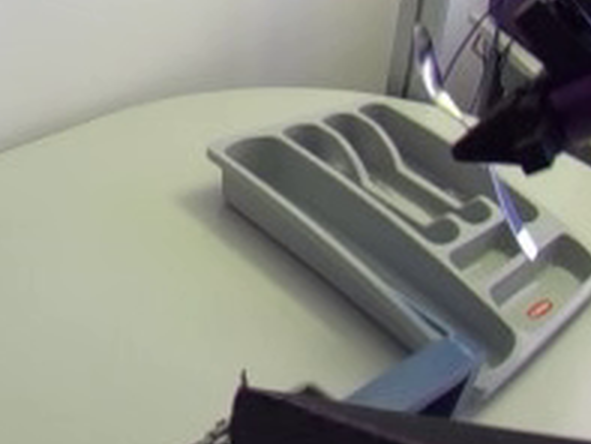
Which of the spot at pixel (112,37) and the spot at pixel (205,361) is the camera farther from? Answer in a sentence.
Between the spot at pixel (205,361) and the spot at pixel (112,37), the one that lies farther from the camera is the spot at pixel (112,37).
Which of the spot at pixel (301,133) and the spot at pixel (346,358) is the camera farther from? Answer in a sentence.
Between the spot at pixel (346,358) and the spot at pixel (301,133), the one that lies farther from the camera is the spot at pixel (301,133).
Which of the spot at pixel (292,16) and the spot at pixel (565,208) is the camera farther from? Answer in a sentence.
Between the spot at pixel (565,208) and the spot at pixel (292,16), the one that lies farther from the camera is the spot at pixel (292,16).
